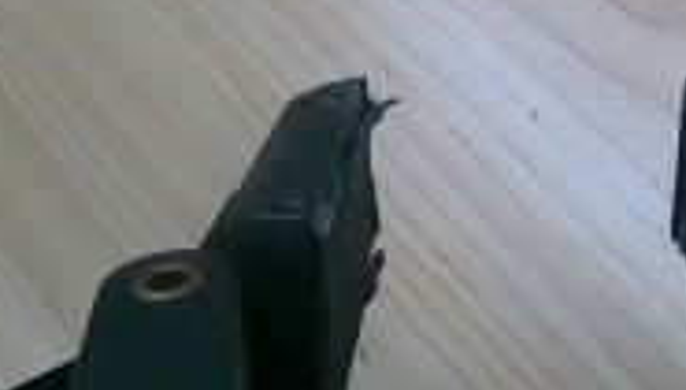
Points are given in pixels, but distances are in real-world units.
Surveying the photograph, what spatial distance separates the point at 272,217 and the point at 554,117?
0.356 ft

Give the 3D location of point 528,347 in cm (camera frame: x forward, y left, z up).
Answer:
(15.7, -3.6, -2.9)

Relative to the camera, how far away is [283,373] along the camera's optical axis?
0.08 m

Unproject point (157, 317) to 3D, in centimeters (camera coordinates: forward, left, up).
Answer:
(7.0, 1.5, -1.0)

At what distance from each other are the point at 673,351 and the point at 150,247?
11.5cm

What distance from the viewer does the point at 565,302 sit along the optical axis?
15.6 cm

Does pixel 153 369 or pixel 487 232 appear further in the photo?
pixel 487 232

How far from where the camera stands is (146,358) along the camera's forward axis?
0.07m

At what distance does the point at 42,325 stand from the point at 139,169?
0.04 m

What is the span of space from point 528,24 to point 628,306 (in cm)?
6.7

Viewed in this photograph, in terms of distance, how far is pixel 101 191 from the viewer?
7.98 inches

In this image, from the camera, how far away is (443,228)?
0.557 feet

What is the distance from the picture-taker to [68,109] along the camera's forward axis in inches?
8.44

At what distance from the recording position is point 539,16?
177mm

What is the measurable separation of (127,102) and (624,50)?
0.12 m

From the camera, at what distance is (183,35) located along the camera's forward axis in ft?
0.69

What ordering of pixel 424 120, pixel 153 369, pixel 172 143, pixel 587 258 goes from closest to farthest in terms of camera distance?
pixel 153 369, pixel 587 258, pixel 424 120, pixel 172 143

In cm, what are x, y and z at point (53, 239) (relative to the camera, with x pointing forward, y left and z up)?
(20.3, 6.7, -1.0)

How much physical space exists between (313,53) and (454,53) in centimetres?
3.5

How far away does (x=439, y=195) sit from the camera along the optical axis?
0.566ft

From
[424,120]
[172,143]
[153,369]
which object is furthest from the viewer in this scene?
[172,143]

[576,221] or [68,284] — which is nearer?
[576,221]
